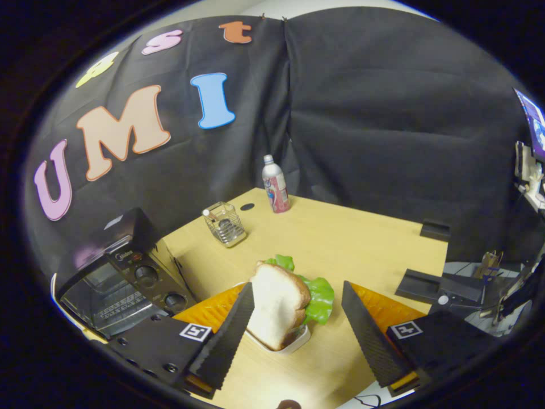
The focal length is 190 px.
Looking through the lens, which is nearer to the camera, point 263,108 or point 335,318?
point 335,318

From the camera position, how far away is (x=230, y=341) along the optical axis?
0.241 ft

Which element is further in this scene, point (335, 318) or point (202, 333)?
point (335, 318)

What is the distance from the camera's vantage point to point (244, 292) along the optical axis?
123mm

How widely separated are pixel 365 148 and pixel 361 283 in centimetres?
68.7

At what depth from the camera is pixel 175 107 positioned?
565 mm

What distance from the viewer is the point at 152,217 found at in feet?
2.053

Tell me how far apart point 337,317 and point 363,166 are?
0.755 metres

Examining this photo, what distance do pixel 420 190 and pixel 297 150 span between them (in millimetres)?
708

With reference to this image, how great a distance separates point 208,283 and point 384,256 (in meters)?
0.379

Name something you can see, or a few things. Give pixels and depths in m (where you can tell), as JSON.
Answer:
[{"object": "small white dish", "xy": [292, 346], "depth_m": 0.159}, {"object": "sandwich", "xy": [281, 307], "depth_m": 0.164}, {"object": "wooden table", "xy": [349, 238], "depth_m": 0.393}, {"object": "toaster oven", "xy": [124, 279]}, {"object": "wire mesh holder", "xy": [224, 224]}, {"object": "bottle", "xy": [275, 184], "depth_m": 0.567}]

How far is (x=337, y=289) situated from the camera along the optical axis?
0.902 ft

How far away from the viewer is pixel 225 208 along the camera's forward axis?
487 mm

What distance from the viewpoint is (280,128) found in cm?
93.9

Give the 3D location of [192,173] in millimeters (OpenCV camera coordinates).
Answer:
(-330, -145, 707)

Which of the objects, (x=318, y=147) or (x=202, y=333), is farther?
(x=318, y=147)

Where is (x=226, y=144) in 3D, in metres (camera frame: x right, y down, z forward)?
(-0.210, -0.306, 0.773)

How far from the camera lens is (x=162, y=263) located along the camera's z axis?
0.247 meters
